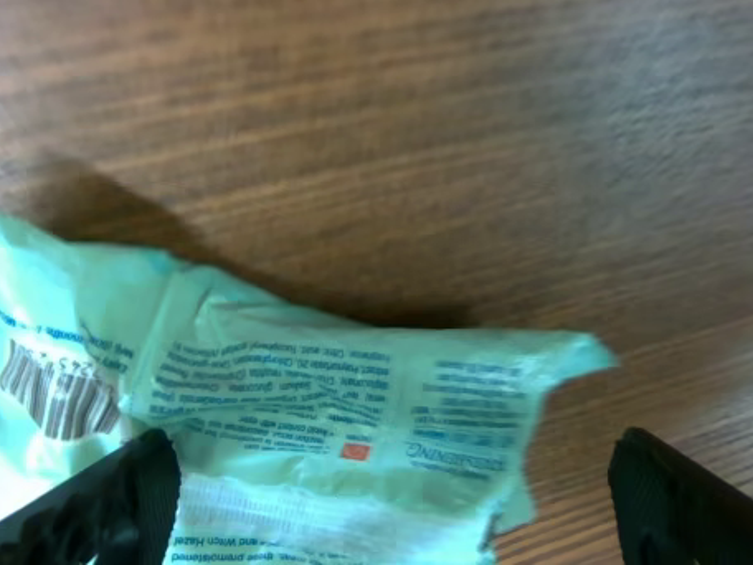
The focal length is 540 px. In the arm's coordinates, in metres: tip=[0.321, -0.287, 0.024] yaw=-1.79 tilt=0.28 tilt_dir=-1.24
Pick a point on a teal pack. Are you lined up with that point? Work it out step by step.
Teal pack: at (347, 425)
Where the gripper would land: (381, 429)
Error right in the picture ≈ -0.006 m
Error up in the picture ≈ 0.001 m
Picture right, in the arm's axes = (cos(yaw), sin(yaw)) = (cos(-1.79), sin(-1.79)) = (-0.217, -0.976)
Picture up, in the arm's axes = (-sin(yaw), cos(yaw)) = (0.976, -0.217)
Move = error right × picture right + error up × picture up = -0.006 × (-0.217, -0.976) + 0.001 × (0.976, -0.217) = (0.002, 0.006) m
Target = tip + move = (0.321, -0.287) + (0.002, 0.006) = (0.323, -0.281) m
Distance to move = √(0.002² + 0.006²) = 0.006 m
Lined up (within 0.02 m)? 0.006 < 0.02, so yes
